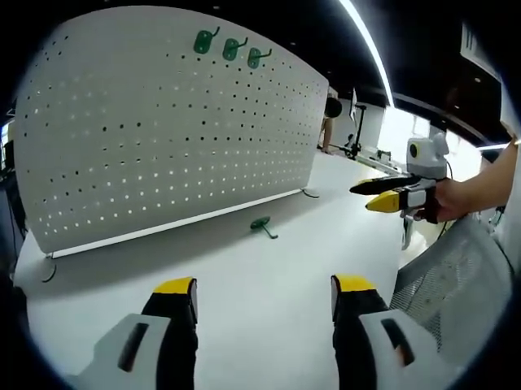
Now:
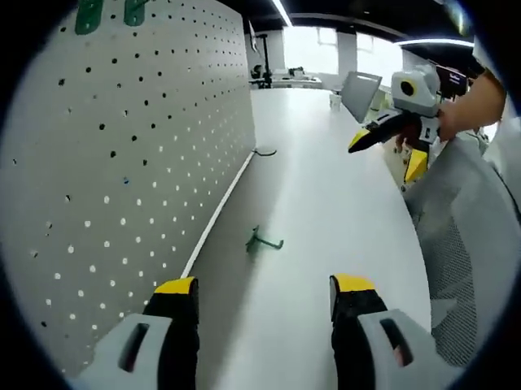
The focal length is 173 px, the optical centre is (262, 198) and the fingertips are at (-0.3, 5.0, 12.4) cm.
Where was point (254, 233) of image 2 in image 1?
[262, 222]
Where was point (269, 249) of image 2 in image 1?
[265, 236]
